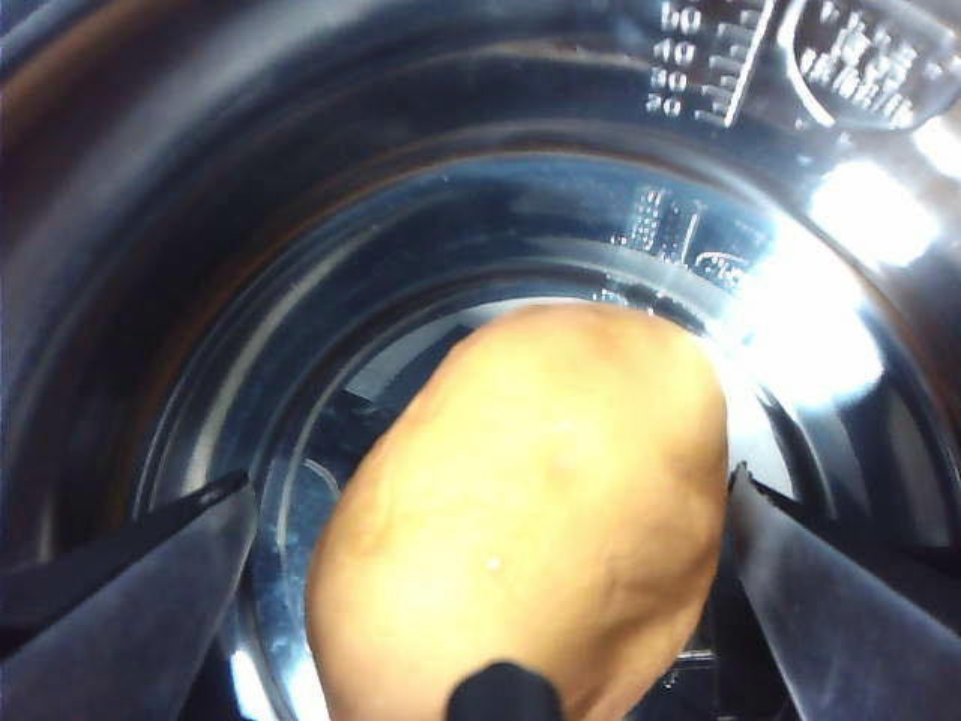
Query: What's the spacing between the jaw tips and the potato? Report lengths in meters. Return JSON.
Result: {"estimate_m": 0.043}
